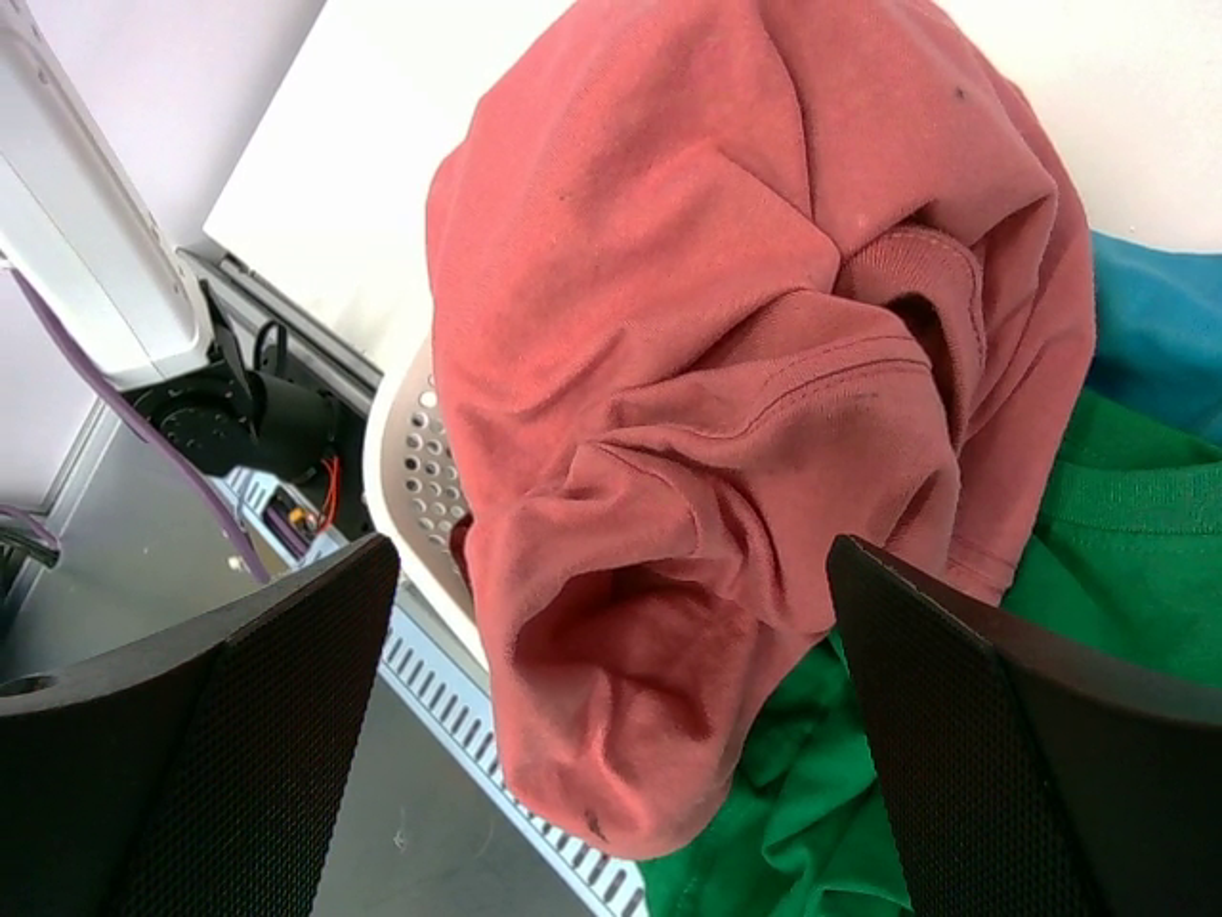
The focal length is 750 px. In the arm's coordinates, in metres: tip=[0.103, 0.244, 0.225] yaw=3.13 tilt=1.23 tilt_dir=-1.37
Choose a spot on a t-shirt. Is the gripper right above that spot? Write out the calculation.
T-shirt: pixel (726, 344)
Where the gripper would land: (692, 570)
Gap right in the image ≈ 0.012 m
Gap up in the image ≈ 0.054 m
Image right, in the arm's axes = (cos(yaw), sin(yaw)) = (cos(3.13), sin(3.13)) = (-1.000, 0.012)
Image up, in the arm's axes = (-sin(yaw), cos(yaw)) = (-0.012, -1.000)
Move = gap right * image right + gap up * image up = 0.012 * (-1.000, 0.012) + 0.054 * (-0.012, -1.000) = (-0.013, -0.054) m
New position = tip + move = (0.103, 0.244) + (-0.013, -0.054) = (0.090, 0.190) m
Length of the move = sqrt((-0.013)^2 + (-0.054)^2) = 0.056 m
Lined up (within 0.02 m)? 0.056 >= 0.02, so no
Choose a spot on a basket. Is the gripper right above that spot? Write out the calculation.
Basket: pixel (424, 478)
Where the gripper would land: (692, 570)
Gap right in the image ≈ -0.204 m
Gap up in the image ≈ 0.076 m
Image right, in the arm's axes = (cos(yaw), sin(yaw)) = (cos(3.13), sin(3.13)) = (-1.000, 0.012)
Image up, in the arm's axes = (-sin(yaw), cos(yaw)) = (-0.012, -1.000)
Move = gap right * image right + gap up * image up = -0.204 * (-1.000, 0.012) + 0.076 * (-0.012, -1.000) = (0.203, -0.078) m
New position = tip + move = (0.103, 0.244) + (0.203, -0.078) = (0.306, 0.166) m
Length of the move = sqrt(0.203^2 + (-0.078)^2) = 0.217 m
Lined up (within 0.02 m)? 0.217 >= 0.02, so no
